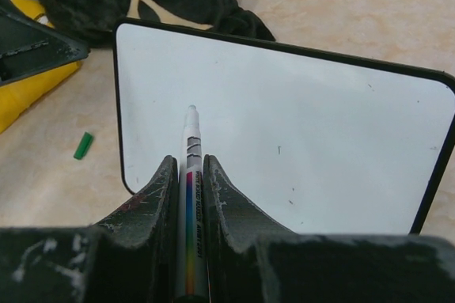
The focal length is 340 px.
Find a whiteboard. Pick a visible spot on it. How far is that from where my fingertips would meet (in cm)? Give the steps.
Where the fingertips would meet: pixel (193, 162), depth ≈ 14.9 cm
Whiteboard: pixel (329, 126), depth ≈ 25.0 cm
Forward = object depth − fingertip depth = 25.0 − 14.9 = 10.1 cm
Right of the fingertips ≈ 9.7 cm
Down from the fingertips ≈ -1.2 cm
Distance = √(forward² + right² + down²) = √(10.1² + 9.7² + (-1.2)²) = 14.1 cm
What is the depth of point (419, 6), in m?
0.496
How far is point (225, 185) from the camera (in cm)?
10.5
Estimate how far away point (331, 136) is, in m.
0.251
